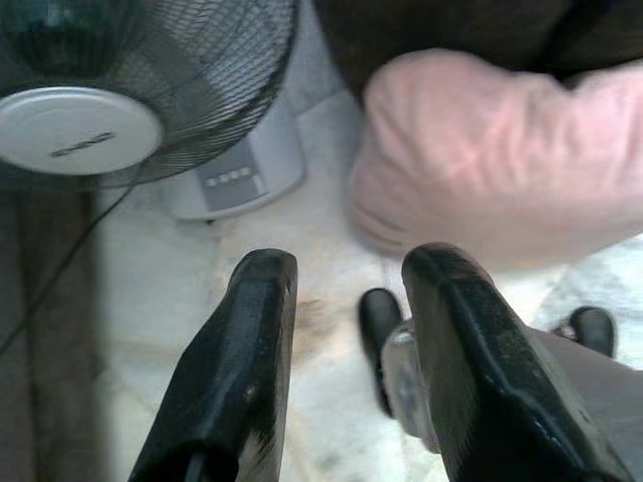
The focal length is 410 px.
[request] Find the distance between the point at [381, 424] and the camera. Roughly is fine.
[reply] 23 inches
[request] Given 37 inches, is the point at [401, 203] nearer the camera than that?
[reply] yes
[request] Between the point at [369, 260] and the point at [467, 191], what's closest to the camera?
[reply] the point at [467, 191]
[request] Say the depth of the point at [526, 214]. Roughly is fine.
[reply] 14 inches
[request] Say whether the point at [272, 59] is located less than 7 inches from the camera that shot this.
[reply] no
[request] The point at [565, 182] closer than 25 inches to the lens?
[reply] yes
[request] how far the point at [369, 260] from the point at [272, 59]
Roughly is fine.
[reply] 14 inches
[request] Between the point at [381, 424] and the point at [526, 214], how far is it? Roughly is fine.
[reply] 15 inches
